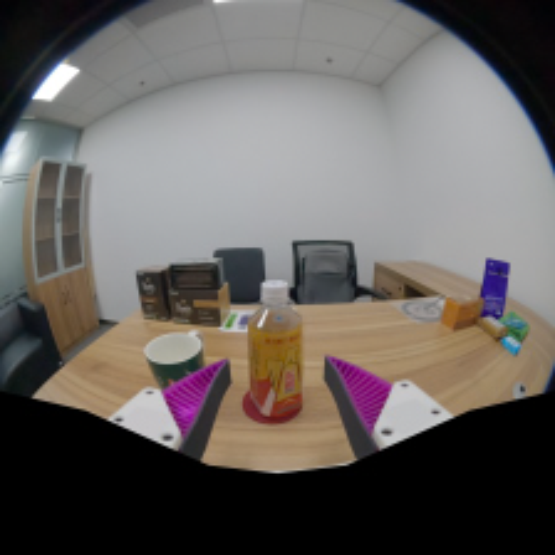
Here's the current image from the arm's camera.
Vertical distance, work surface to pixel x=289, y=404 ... 0.036 meters
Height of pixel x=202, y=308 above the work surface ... 0.048 meters
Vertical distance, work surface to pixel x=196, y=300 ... 0.072 meters
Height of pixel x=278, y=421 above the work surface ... 0.000 meters
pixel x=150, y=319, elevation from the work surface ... 0.000 meters
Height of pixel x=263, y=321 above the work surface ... 0.154 meters
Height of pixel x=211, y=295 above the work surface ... 0.084 meters
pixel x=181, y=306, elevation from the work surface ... 0.052 meters
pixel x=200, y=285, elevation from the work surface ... 0.112 meters
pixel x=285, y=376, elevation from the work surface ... 0.088 meters
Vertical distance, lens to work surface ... 0.253 meters
